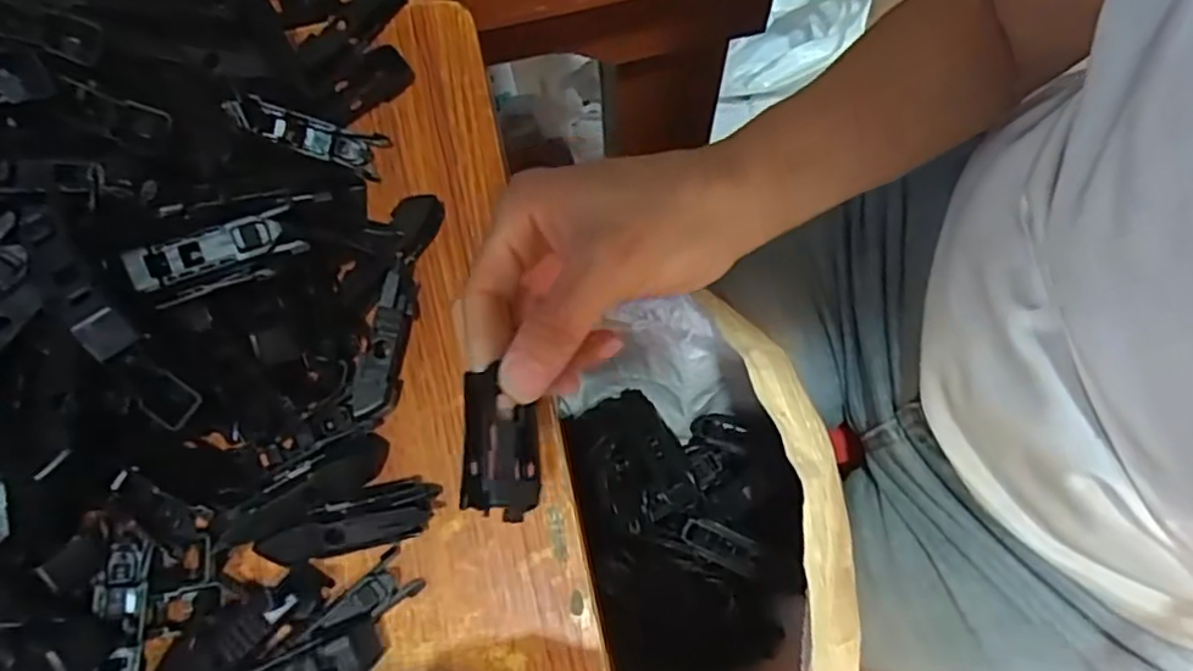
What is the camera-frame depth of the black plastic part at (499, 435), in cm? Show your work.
Opposite edges: (492, 363), (487, 513)
True span across the line of sight ≈ 4.9 cm
Apparent span = √((492 - 487)² + (513 - 363)²) = 150 px
Focal length ≈ 730 px
Depth = focal length · true span / apparent span = 730 · 4.9 / 150 = 23.8 cm
